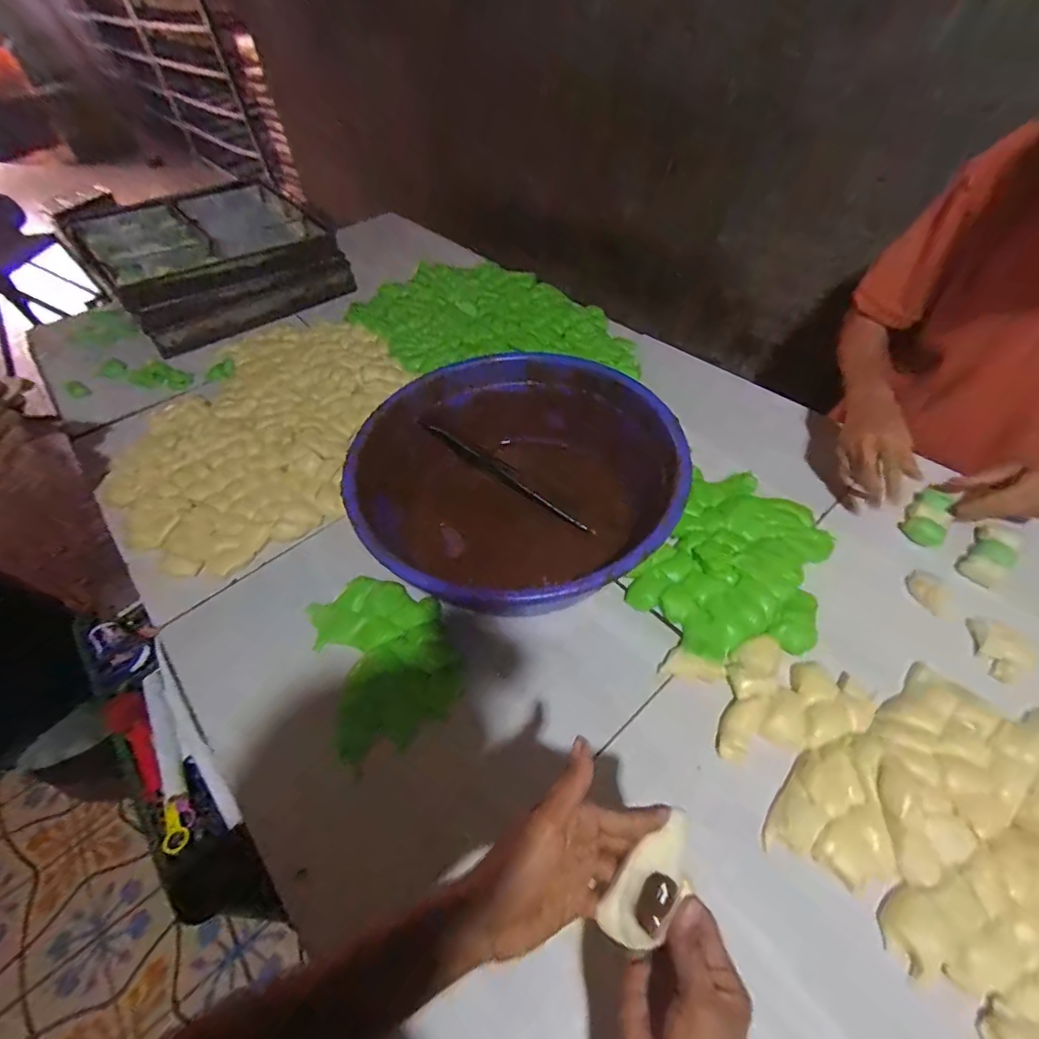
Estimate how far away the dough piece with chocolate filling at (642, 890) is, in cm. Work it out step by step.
Edges: (685, 816), (612, 941)
True size ≈ 9.4 cm
Size in pixels = √((685 − 612)² + (941 − 816)²) = 145 px
Focal length ≈ 500 px
Distance = focal length × true size / size in pixels = 500 × 9.4 / 145 = 32.4 cm
